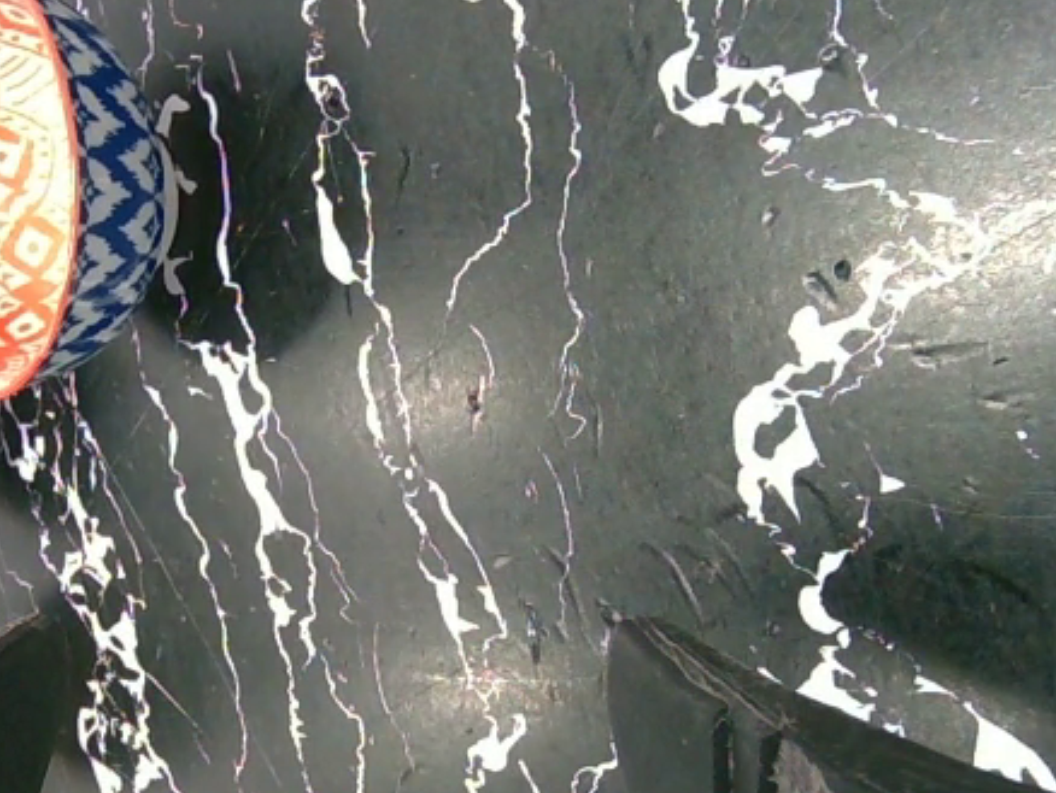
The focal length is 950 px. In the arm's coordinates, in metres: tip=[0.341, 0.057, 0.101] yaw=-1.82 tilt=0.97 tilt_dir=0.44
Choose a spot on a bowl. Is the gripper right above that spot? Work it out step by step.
Bowl: at (18, 165)
Spot straight below the gripper: (603, 546)
Gap right in the image ≈ -0.199 m
Gap up in the image ≈ 0.101 m
Image right, in the arm's axes = (cos(yaw), sin(yaw)) = (cos(-1.82), sin(-1.82)) = (-0.247, -0.969)
Image up, in the arm's axes = (-sin(yaw), cos(yaw)) = (0.969, -0.247)
Move = gap right · image right + gap up · image up = -0.199 · (-0.247, -0.969) + 0.101 · (0.969, -0.247) = (0.147, 0.168) m
Goal = tip + move = (0.341, 0.057) + (0.147, 0.168) = (0.488, 0.225) m
Distance to move = √(0.147² + 0.168²) = 0.223 m
Lined up (within 0.02 m)? 0.223 ≥ 0.02, so no
